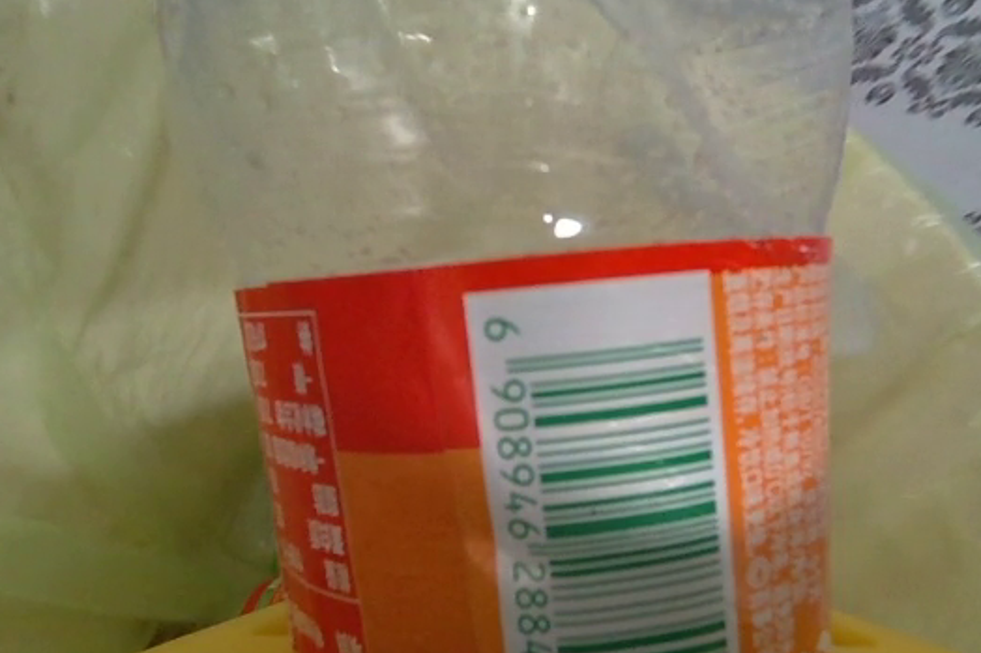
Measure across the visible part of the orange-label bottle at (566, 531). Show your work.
Physical size ≈ 4.4 cm
Endpoints: (282, 546), (826, 519)
Size in pixels = √((826 − 282)² + (546 − 519)²) = 545 px
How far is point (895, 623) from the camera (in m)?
0.186
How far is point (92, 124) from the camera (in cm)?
16.0
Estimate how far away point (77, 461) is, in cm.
23.0
